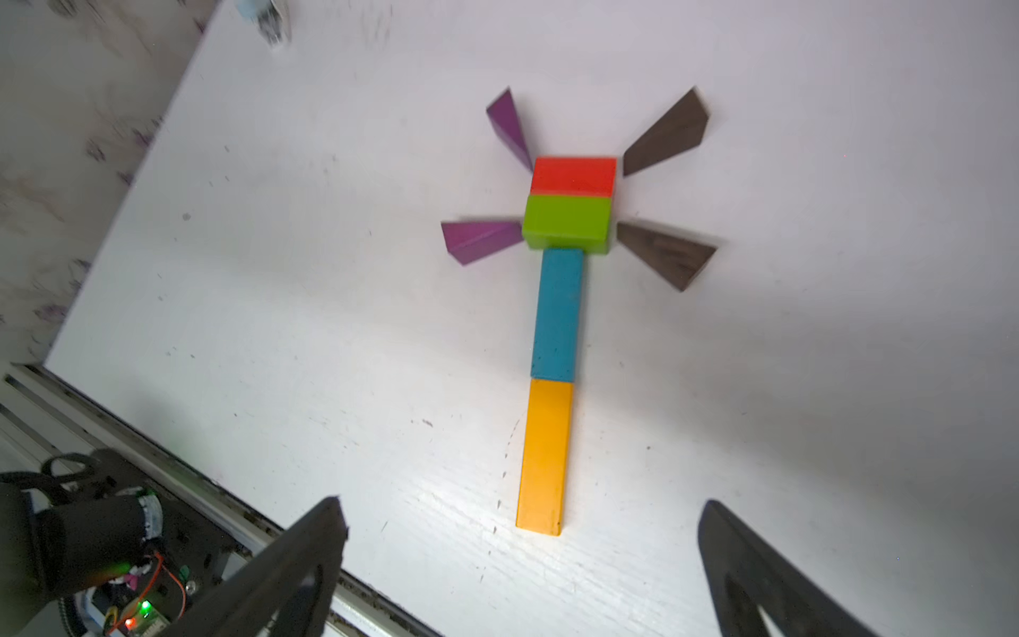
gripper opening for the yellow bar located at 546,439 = 2.9 centimetres
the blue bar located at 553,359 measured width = 2.9 centimetres
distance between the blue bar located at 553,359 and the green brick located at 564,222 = 9.1 centimetres
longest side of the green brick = 6.0 centimetres
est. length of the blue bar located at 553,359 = 9.0 centimetres
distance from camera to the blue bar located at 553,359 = 25.0 centimetres
